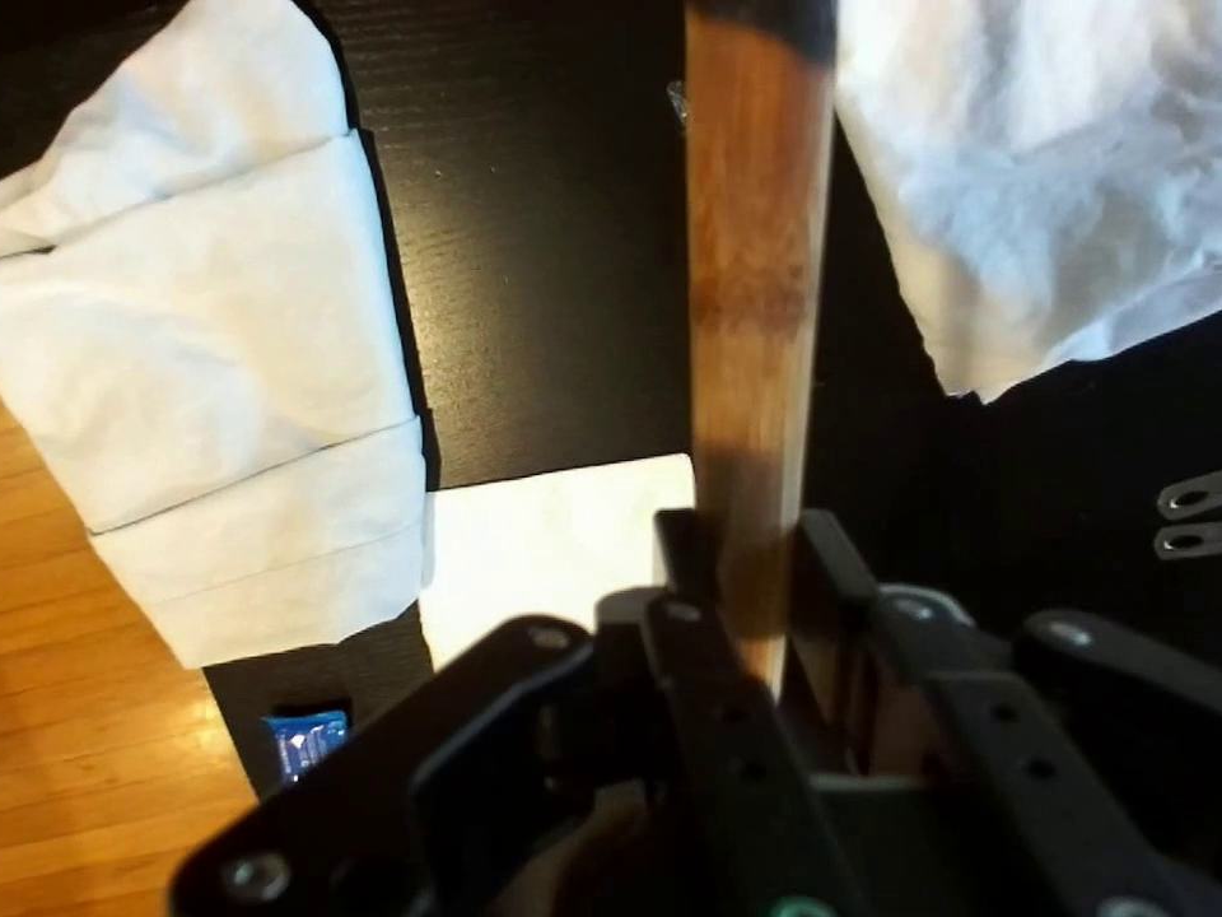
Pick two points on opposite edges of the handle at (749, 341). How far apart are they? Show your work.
Real size ≈ 1.9 cm
Opposite edges: (690, 342), (815, 341)
Apparent size = √((815 − 690)² + (342 − 341)²) = 125 px
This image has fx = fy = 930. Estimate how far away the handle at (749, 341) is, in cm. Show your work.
Depth = focal length × real size / apparent size = 930 × 1.9 / 125 = 14.1 cm
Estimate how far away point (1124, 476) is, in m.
0.489
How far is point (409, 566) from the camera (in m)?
0.500
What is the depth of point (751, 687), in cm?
10.3
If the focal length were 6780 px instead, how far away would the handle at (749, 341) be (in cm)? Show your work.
Depth = focal length × real size / apparent size = 6780 × 1.9 / 125 = 103.1 cm
